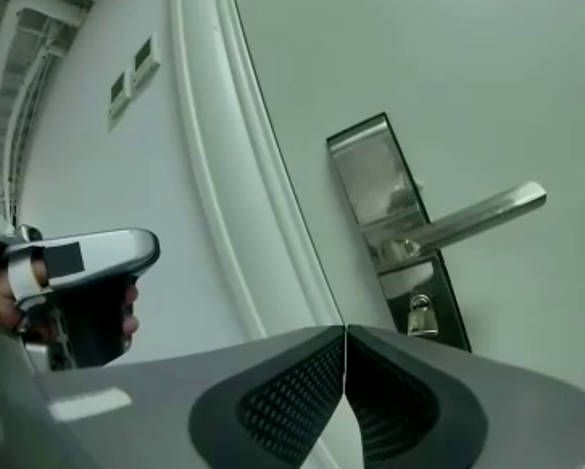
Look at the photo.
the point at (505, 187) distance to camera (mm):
167
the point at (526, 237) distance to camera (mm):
165
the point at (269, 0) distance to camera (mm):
255
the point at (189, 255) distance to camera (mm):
378
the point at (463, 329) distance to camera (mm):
204
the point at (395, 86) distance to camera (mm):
202
